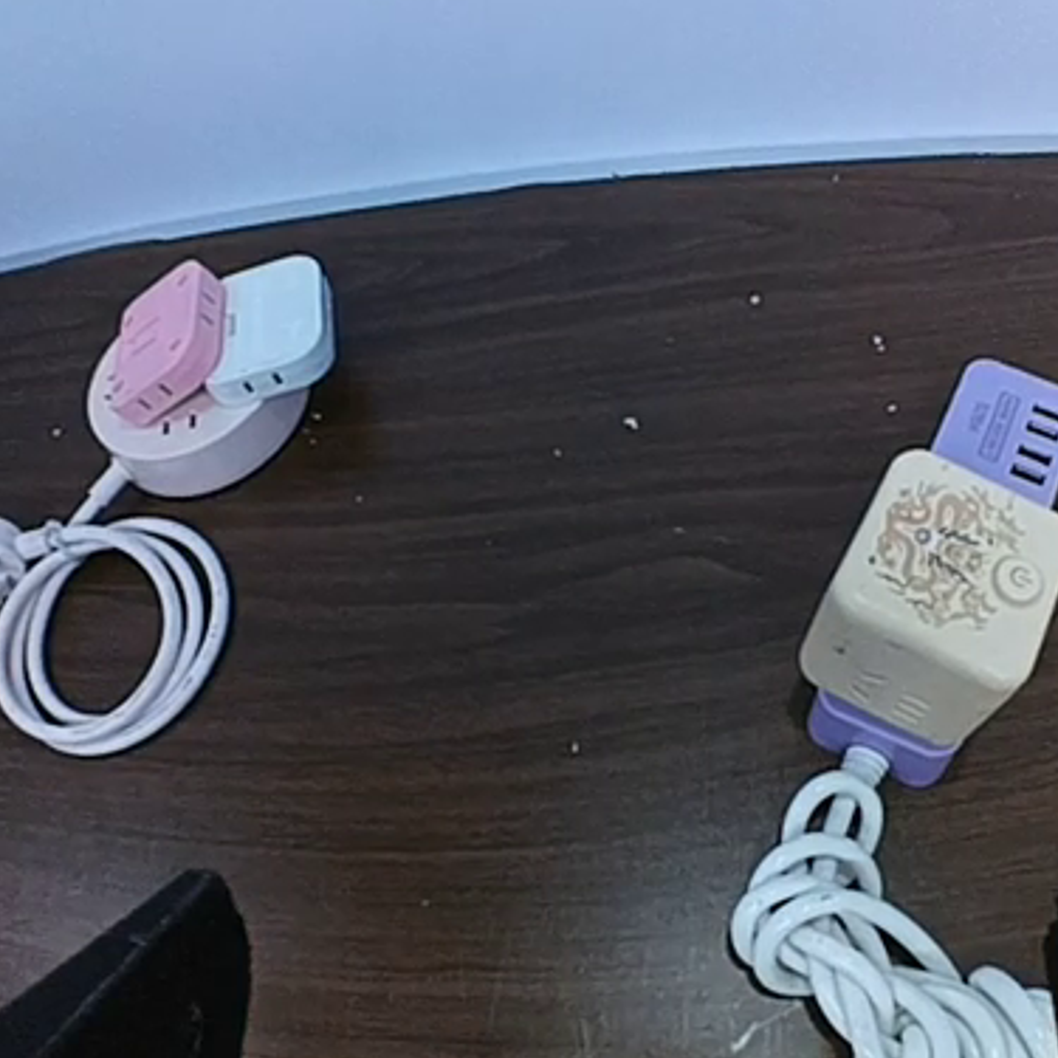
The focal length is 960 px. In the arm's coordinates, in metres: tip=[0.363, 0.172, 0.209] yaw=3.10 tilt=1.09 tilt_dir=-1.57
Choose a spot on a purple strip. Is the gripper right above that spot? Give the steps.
Purple strip: pixel (1011, 430)
Spot straight below the gripper: (708, 1029)
Offset right in the picture ≈ 0.122 m
Offset up in the picture ≈ 0.191 m
Picture right, in the arm's axes = (cos(yaw), sin(yaw)) = (cos(3.10), sin(3.10)) = (-0.999, 0.042)
Picture up, in the arm's axes = (-sin(yaw), cos(yaw)) = (-0.042, -0.999)
Move = offset right * picture right + offset up * picture up = 0.122 * (-0.999, 0.042) + 0.191 * (-0.042, -0.999) = (-0.130, -0.186) m
New position = tip + move = (0.363, 0.172) + (-0.130, -0.186) = (0.233, -0.014) m
Distance to move = sqrt((-0.130)^2 + (-0.186)^2) = 0.227 m
Lined up (within 0.02 m)? 0.227 >= 0.02, so no
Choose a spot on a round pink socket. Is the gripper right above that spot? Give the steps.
Round pink socket: pixel (184, 444)
Spot straight below the gripper: (708, 1029)
Offset right in the picture ≈ -0.200 m
Offset up in the picture ≈ 0.208 m
Picture right, in the arm's axes = (cos(yaw), sin(yaw)) = (cos(3.10), sin(3.10)) = (-0.999, 0.042)
Picture up, in the arm's axes = (-sin(yaw), cos(yaw)) = (-0.042, -0.999)
Move = offset right * picture right + offset up * picture up = -0.200 * (-0.999, 0.042) + 0.208 * (-0.042, -0.999) = (0.191, -0.216) m
New position = tip + move = (0.363, 0.172) + (0.191, -0.216) = (0.554, -0.044) m
Distance to move = sqrt(0.191^2 + (-0.216)^2) = 0.288 m
Lined up (within 0.02 m)? 0.288 >= 0.02, so no
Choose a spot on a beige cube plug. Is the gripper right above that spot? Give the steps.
Beige cube plug: pixel (935, 576)
Spot straight below the gripper: (708, 1029)
Offset right in the picture ≈ 0.065 m
Offset up in the picture ≈ 0.101 m
Picture right, in the arm's axes = (cos(yaw), sin(yaw)) = (cos(3.10), sin(3.10)) = (-0.999, 0.042)
Picture up, in the arm's axes = (-sin(yaw), cos(yaw)) = (-0.042, -0.999)
Move = offset right * picture right + offset up * picture up = 0.065 * (-0.999, 0.042) + 0.101 * (-0.042, -0.999) = (-0.069, -0.098) m
New position = tip + move = (0.363, 0.172) + (-0.069, -0.098) = (0.294, 0.074) m
Distance to move = sqrt((-0.069)^2 + (-0.098)^2) = 0.120 m
Lined up (within 0.02 m)? 0.120 >= 0.02, so no
